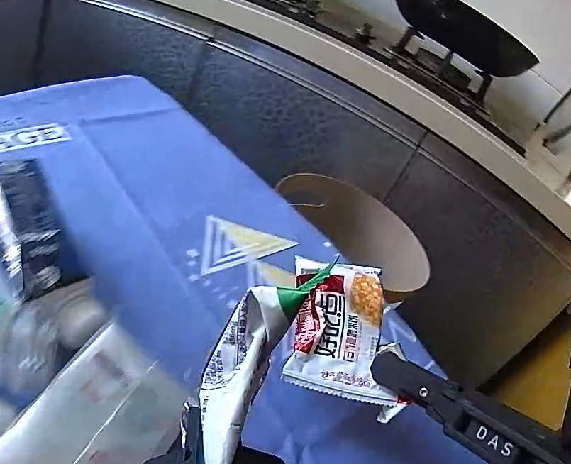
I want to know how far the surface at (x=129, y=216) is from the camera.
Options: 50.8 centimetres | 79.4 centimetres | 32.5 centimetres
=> 32.5 centimetres
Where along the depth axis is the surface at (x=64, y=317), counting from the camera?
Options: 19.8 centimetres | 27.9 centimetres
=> 19.8 centimetres
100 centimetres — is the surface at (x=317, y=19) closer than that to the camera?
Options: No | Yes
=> Yes
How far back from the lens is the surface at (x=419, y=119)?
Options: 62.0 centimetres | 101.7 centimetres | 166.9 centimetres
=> 62.0 centimetres
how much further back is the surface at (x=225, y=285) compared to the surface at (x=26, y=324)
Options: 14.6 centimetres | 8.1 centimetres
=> 14.6 centimetres
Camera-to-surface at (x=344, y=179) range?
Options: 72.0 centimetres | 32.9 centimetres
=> 72.0 centimetres
